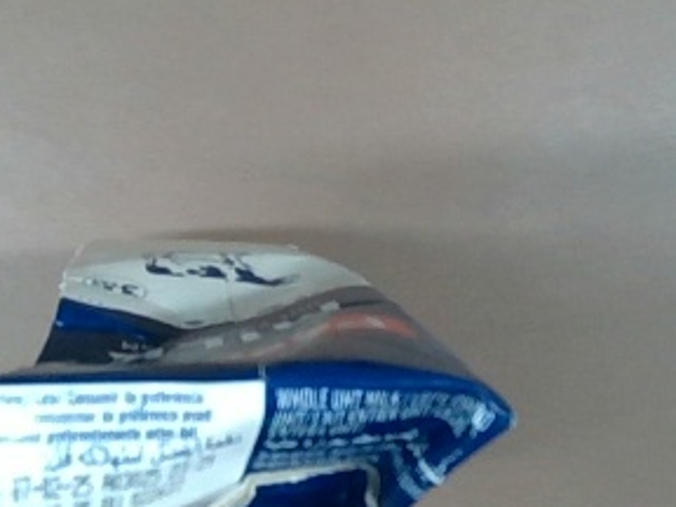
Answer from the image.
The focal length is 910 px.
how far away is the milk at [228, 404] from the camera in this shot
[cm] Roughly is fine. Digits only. 11
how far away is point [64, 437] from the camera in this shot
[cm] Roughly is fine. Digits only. 10
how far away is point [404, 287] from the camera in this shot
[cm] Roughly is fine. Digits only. 38
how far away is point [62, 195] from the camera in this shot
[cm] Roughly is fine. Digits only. 35
